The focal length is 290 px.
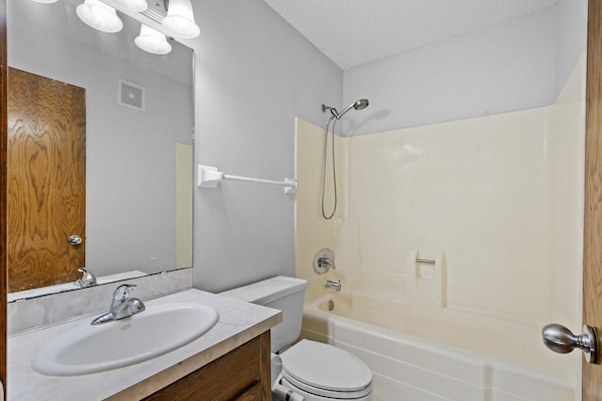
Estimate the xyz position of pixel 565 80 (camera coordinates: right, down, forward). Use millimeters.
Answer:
(1383, -626, 1522)

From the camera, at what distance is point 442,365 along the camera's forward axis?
1488 millimetres

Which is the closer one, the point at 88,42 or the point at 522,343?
the point at 88,42

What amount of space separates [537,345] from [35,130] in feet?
8.69

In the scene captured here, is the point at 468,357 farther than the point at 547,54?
No

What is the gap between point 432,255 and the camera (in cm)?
217

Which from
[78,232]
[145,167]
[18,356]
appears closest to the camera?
[18,356]

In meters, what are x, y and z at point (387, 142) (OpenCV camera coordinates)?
(0.70, -0.47, 2.40)

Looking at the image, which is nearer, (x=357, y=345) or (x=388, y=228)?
(x=357, y=345)

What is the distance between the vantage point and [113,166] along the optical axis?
1143 mm

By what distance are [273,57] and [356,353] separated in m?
1.91

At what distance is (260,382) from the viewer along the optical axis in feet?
3.08

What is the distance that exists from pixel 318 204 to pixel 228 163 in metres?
0.91

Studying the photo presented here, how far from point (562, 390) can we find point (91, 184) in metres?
2.10

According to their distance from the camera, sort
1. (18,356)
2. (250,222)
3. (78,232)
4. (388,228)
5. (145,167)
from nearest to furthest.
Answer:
(18,356) → (78,232) → (145,167) → (250,222) → (388,228)

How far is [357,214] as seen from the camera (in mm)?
2540

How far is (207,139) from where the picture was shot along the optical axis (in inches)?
58.0

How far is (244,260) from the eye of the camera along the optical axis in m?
1.65

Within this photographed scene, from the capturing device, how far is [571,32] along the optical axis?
4.72ft

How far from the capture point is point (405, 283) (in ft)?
7.39

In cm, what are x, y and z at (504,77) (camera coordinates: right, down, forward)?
(138, -83, 198)

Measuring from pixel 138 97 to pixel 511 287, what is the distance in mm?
2359

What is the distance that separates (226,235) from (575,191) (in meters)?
1.68
